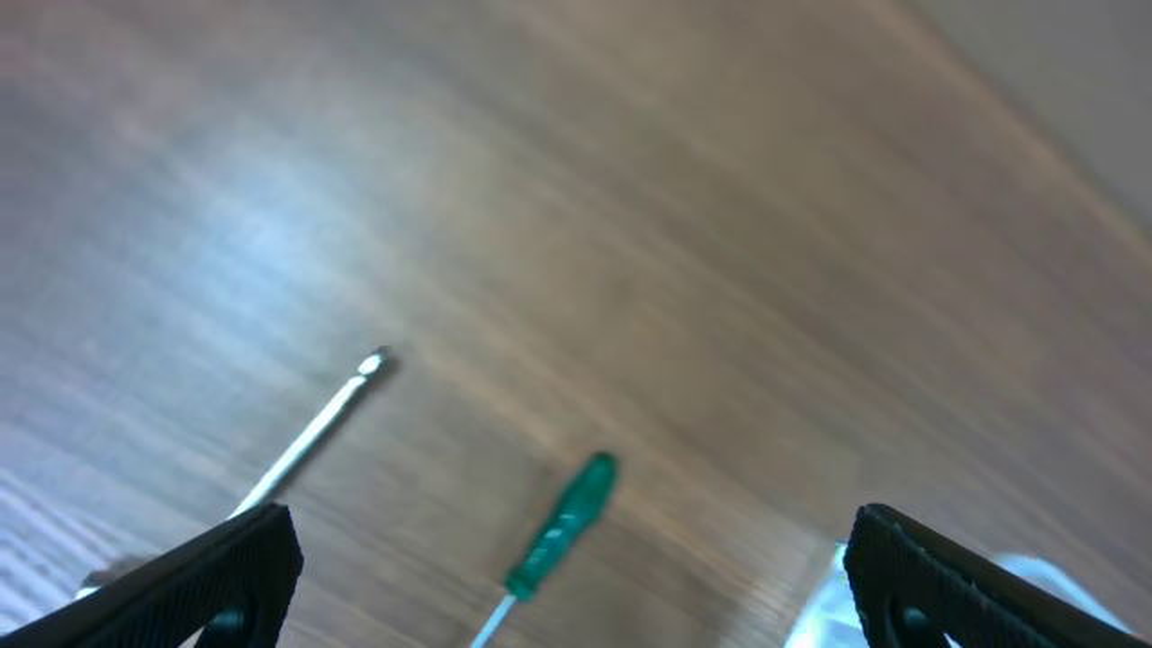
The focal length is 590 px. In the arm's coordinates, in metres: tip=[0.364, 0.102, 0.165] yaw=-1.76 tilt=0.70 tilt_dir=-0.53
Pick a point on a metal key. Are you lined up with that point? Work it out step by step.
Metal key: at (324, 429)
Where the gripper would land, going straight down: (466, 472)
Gap right in the image ≈ -0.061 m
Gap up in the image ≈ 0.019 m
Image right, in the arm's axes = (cos(yaw), sin(yaw)) = (cos(-1.76), sin(-1.76)) = (-0.188, -0.982)
Image up, in the arm's axes = (-sin(yaw), cos(yaw)) = (0.982, -0.188)
Move = gap right × image right + gap up × image up = -0.061 × (-0.188, -0.982) + 0.019 × (0.982, -0.188) = (0.030, 0.056) m
New position = tip + move = (0.364, 0.102) + (0.030, 0.056) = (0.394, 0.158) m
Length of the move = √(0.030² + 0.056²) = 0.064 m
Lined up (within 0.02 m)? 0.064 ≥ 0.02, so no
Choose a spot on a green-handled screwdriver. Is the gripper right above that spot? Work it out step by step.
Green-handled screwdriver: at (562, 528)
Where the gripper would land, going straight down: (466, 472)
Gap right in the image ≈ 0.042 m
Gap up in the image ≈ -0.023 m
Image right, in the arm's axes = (cos(yaw), sin(yaw)) = (cos(-1.76), sin(-1.76)) = (-0.188, -0.982)
Image up, in the arm's axes = (-sin(yaw), cos(yaw)) = (0.982, -0.188)
Move = gap right × image right + gap up × image up = 0.042 × (-0.188, -0.982) + (-0.023) × (0.982, -0.188) = (-0.030, -0.037) m
New position = tip + move = (0.364, 0.102) + (-0.030, -0.037) = (0.334, 0.065) m
Length of the move = √((-0.030)² + (-0.037)²) = 0.048 m
Lined up (within 0.02 m)? 0.048 ≥ 0.02, so no
